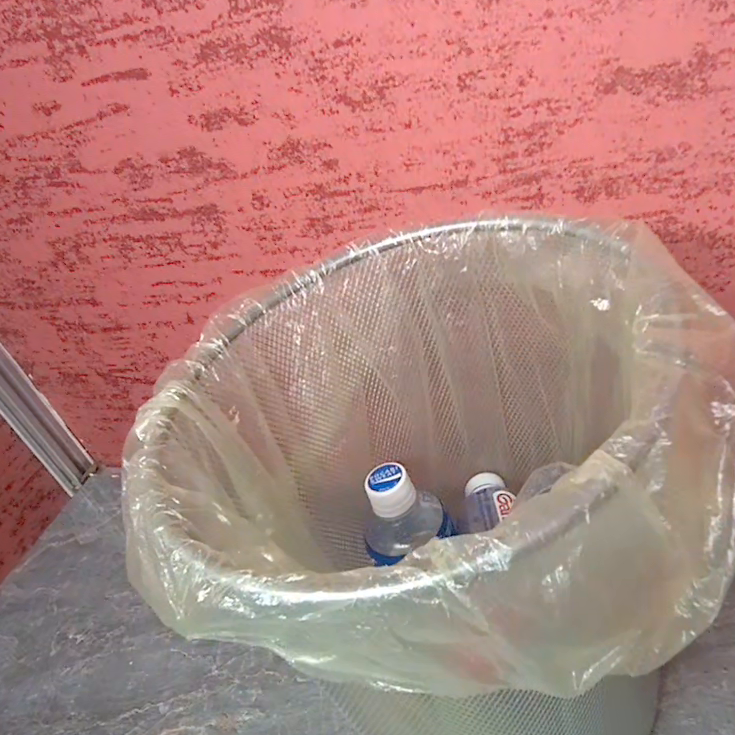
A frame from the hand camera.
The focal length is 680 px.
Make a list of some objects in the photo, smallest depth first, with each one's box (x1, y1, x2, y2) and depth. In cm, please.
- clear plastic bottle: [364, 462, 456, 566]; 44.1 cm
- clear plastic bottle: [458, 472, 515, 534]; 49.8 cm

